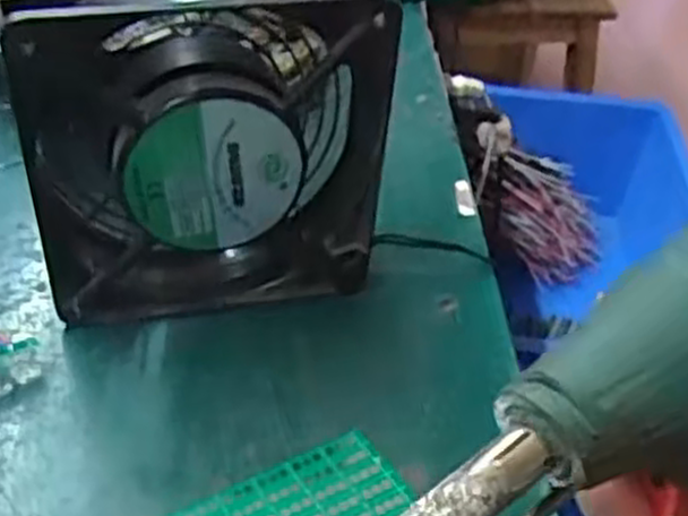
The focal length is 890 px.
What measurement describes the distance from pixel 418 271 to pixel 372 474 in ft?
0.357

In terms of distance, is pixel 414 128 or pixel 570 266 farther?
pixel 570 266

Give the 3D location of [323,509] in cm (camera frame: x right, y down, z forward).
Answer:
(-0.6, 7.8, 26.8)

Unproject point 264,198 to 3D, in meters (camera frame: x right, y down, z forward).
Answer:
(-0.028, -0.020, 0.311)

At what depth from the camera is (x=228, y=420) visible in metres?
0.300

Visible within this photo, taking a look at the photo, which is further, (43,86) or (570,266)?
(570,266)

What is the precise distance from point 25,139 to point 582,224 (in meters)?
1.027

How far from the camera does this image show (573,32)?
1.447 meters

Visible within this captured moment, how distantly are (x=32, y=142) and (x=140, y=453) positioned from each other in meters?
0.104

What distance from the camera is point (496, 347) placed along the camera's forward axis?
13.23 inches

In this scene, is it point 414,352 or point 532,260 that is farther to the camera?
point 532,260

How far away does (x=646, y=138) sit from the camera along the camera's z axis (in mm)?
1284

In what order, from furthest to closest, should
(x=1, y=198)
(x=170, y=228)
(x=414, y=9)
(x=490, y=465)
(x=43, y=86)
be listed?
(x=414, y=9), (x=1, y=198), (x=170, y=228), (x=43, y=86), (x=490, y=465)

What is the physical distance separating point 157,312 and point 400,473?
0.114m

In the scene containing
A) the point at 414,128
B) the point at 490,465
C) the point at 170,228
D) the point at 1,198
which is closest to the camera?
the point at 490,465

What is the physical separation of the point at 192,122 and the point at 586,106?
1.032 meters

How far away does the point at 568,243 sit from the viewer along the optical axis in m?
1.202

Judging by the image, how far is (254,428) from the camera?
0.297 metres

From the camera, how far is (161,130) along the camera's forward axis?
0.283 metres

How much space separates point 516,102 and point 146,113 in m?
0.969

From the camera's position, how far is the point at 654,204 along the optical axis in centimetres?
131.5

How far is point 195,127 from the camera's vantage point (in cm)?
28.6

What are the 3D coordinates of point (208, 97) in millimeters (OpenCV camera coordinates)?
(-42, -49, 282)
